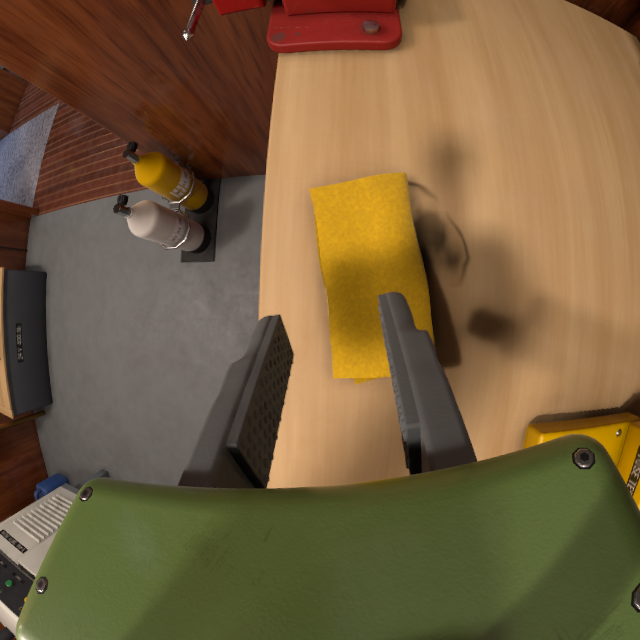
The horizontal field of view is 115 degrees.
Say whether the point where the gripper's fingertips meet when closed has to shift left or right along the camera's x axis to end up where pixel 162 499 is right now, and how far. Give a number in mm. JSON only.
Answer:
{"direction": "left", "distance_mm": 35}

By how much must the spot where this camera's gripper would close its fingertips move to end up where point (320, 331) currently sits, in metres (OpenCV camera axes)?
(-0.006, 0.012, 0.095)

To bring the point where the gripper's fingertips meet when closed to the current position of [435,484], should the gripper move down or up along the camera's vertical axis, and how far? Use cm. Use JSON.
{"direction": "down", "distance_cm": 2.7}

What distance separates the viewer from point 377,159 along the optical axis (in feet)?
0.75

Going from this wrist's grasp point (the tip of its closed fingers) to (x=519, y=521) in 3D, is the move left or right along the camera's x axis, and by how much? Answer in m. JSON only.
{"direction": "right", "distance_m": 0.020}

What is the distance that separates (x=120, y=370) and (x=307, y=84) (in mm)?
1421

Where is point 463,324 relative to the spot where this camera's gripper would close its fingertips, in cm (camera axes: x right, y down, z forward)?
(10.4, 0.6, 8.3)

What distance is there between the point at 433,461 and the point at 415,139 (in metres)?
0.25

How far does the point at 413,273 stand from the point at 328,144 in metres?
0.12

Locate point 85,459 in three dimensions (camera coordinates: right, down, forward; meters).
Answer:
(-1.298, 0.772, 1.317)

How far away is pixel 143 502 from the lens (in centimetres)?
4.7

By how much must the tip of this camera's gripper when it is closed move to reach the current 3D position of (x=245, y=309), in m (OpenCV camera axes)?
(-0.282, -0.036, 1.012)

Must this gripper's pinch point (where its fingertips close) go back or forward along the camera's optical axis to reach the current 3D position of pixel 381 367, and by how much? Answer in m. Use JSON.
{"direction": "forward", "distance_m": 0.079}

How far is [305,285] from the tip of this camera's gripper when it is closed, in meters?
0.10

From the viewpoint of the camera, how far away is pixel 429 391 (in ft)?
0.24

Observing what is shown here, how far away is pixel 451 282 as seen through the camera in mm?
228

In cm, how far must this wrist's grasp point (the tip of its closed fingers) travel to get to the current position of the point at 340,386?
11.0

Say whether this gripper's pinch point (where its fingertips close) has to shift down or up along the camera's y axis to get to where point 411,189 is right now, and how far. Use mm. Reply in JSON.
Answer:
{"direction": "up", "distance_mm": 99}

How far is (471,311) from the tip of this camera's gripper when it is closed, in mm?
137

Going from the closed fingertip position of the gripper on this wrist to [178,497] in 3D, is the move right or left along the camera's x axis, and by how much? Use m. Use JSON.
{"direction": "left", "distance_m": 0.032}
